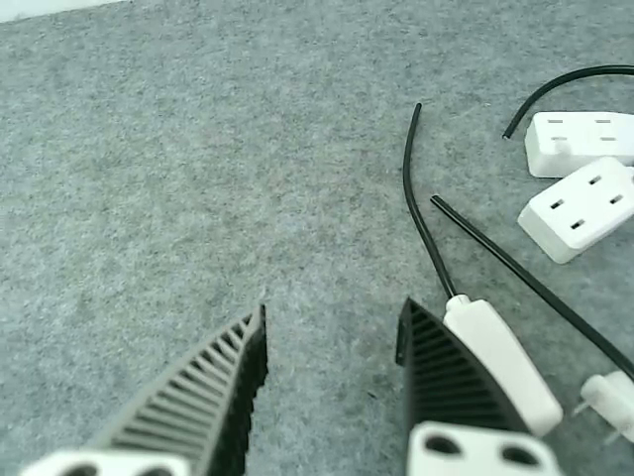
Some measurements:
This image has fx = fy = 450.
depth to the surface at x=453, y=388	92 millimetres
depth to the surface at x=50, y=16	387 millimetres
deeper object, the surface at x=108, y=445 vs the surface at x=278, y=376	the surface at x=278, y=376
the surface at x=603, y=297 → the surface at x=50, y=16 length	459 millimetres
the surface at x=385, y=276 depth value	215 millimetres
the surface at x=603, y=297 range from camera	195 millimetres
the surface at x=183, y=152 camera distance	278 millimetres
